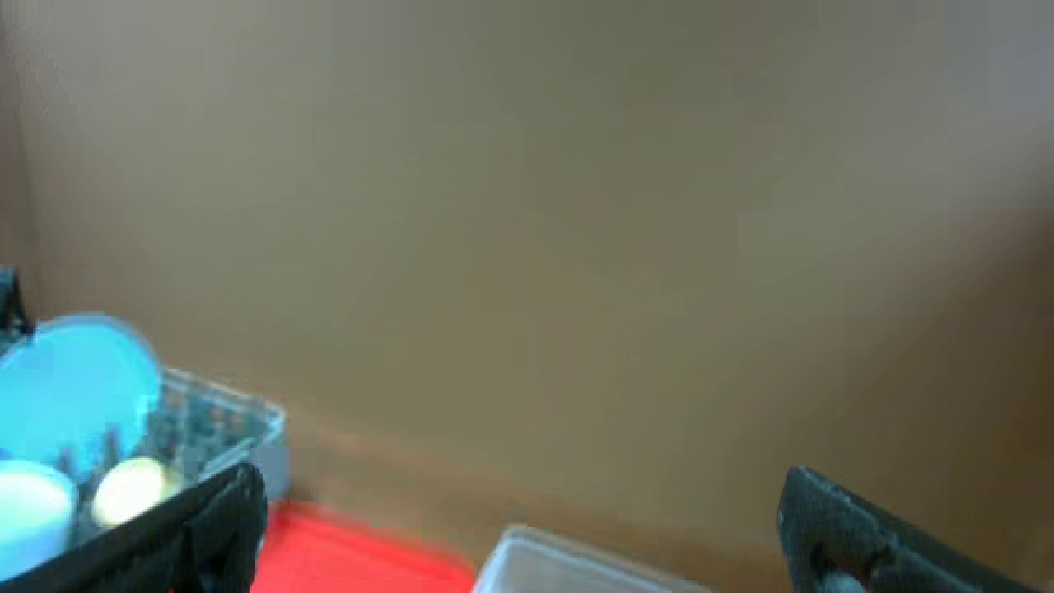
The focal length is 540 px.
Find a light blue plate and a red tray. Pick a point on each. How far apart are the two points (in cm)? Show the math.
Light blue plate: at (78, 371), depth ≈ 62.9 cm
Red tray: at (326, 554), depth ≈ 61.7 cm
Difference in the image plane ≈ 36.7 cm
Depth difference = 62.9 - 61.7 = 1.2 cm
Total distance = √(difference in the image plane² + depth difference²) = √(36.7² + 1.2²) = 36.7 cm
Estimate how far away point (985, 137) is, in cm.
54.2
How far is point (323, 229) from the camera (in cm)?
75.9
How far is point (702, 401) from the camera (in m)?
0.69
